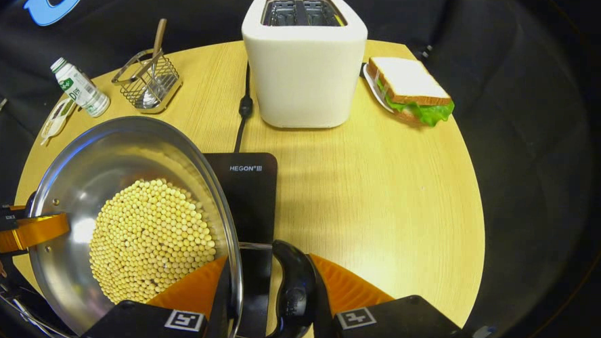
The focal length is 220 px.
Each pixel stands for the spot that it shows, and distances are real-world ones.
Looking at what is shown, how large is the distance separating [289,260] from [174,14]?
0.707 m

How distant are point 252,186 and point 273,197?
0.081 feet

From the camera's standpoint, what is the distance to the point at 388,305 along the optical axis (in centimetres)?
6.9

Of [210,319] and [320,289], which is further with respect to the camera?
[320,289]

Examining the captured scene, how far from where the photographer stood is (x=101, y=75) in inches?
18.37

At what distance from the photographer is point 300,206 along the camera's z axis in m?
0.247

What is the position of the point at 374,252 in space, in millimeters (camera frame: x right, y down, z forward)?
(87, 106, 220)

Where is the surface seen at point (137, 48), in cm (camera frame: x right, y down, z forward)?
(-51.2, -45.3, 45.0)

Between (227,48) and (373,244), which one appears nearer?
(373,244)

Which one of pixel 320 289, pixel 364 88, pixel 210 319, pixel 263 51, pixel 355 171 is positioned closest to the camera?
pixel 210 319

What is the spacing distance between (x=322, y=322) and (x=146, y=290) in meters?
0.166

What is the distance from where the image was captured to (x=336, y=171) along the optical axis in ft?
0.875

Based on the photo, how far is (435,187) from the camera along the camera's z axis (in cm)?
25.2

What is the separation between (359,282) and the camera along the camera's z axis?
0.331 ft

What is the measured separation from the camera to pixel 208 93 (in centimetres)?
34.6

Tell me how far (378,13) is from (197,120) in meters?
0.618

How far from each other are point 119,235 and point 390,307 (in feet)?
0.783

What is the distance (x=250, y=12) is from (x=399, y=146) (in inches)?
10.56

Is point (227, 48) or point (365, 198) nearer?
point (365, 198)

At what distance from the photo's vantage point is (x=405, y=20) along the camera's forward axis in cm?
47.6

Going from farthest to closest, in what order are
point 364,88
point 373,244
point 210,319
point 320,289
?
1. point 364,88
2. point 373,244
3. point 320,289
4. point 210,319

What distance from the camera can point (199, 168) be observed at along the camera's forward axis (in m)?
0.126

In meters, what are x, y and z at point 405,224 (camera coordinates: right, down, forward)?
(0.128, 0.075, 0.233)
